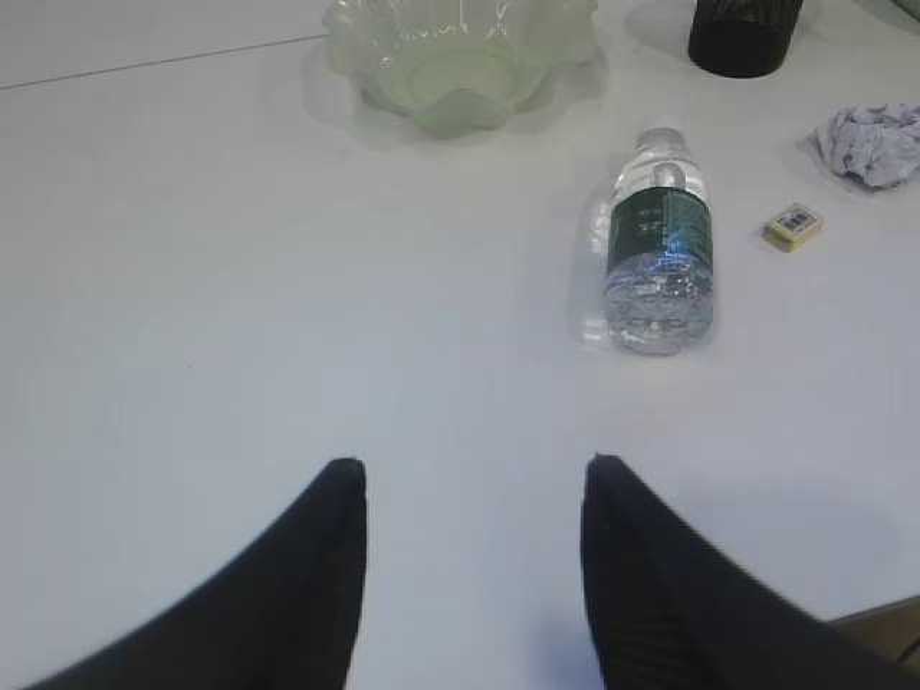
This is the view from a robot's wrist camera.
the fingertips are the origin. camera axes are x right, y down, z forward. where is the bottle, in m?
[0.106, -0.070, 0.265]
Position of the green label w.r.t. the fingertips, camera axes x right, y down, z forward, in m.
[0.115, -0.089, 0.278]
